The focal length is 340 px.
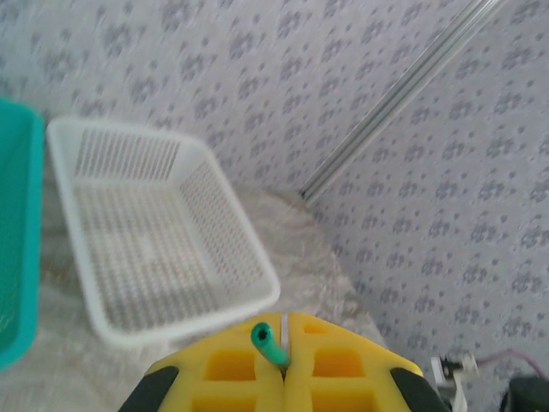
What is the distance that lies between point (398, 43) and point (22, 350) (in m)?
0.771

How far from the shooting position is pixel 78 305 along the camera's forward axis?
1.402ft

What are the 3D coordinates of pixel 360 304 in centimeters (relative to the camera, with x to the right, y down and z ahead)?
(19.0, 22.7, 77.9)

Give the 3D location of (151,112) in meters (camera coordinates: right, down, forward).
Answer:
(-0.218, -0.160, 0.573)

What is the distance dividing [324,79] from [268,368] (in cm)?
69.1

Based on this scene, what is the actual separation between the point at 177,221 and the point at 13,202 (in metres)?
0.252

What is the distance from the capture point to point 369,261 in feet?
2.819

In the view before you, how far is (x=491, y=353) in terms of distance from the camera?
2.152ft

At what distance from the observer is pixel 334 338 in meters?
0.075

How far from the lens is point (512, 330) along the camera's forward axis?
24.90 inches

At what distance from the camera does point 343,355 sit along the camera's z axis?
7.1 centimetres

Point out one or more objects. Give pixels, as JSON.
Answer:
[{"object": "thin green wire", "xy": [268, 342]}]

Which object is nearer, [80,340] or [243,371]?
[243,371]

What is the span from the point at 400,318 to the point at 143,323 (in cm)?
58.9

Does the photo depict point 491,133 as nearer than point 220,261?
No

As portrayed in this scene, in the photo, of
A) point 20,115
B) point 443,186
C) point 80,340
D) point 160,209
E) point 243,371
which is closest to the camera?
point 243,371

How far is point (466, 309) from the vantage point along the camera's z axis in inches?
27.23

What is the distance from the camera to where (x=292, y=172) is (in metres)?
0.905
